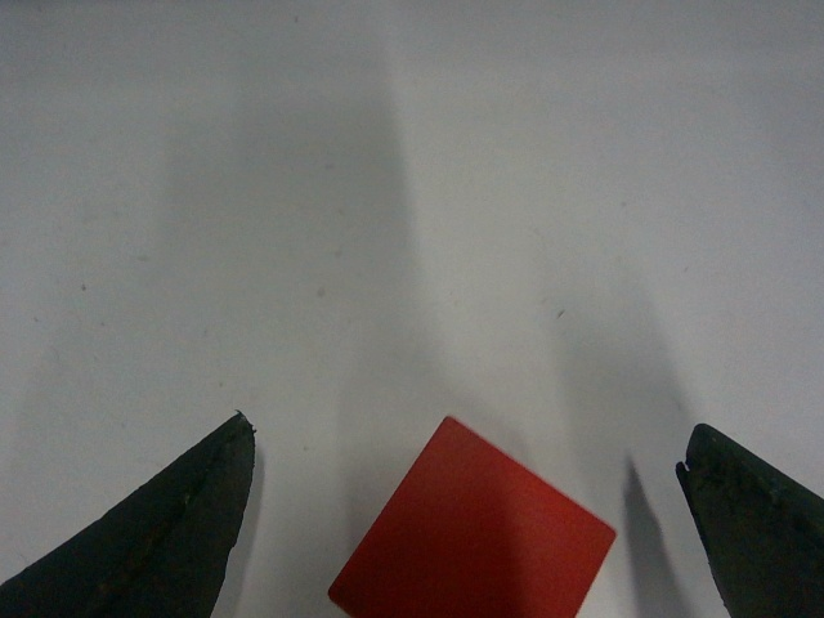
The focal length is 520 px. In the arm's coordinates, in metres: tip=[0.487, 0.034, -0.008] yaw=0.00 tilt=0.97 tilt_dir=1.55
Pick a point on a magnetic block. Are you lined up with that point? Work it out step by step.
Magnetic block: pixel (473, 540)
Where the gripper would land if it went straight down: (468, 439)
Error right in the picture ≈ 0.000 m
Error up in the picture ≈ -0.019 m
Picture right, in the arm's axes = (cos(yaw), sin(yaw)) = (cos(0.00), sin(0.00)) = (1.000, 0.000)
Picture up, in the arm's axes = (-sin(yaw), cos(yaw)) = (0.000, 1.000)
Move = error right · picture right + error up · picture up = 0.000 · (1.000, 0.000) + (-0.019) · (0.000, 1.000) = (0.000, -0.019) m
Goal = tip + move = (0.487, 0.034) + (0.000, -0.019) = (0.487, 0.015) m
Length of the move = √(0.000² + (-0.019)²) = 0.019 m
Lined up (within 0.02 m)? 0.019 < 0.02, so yes
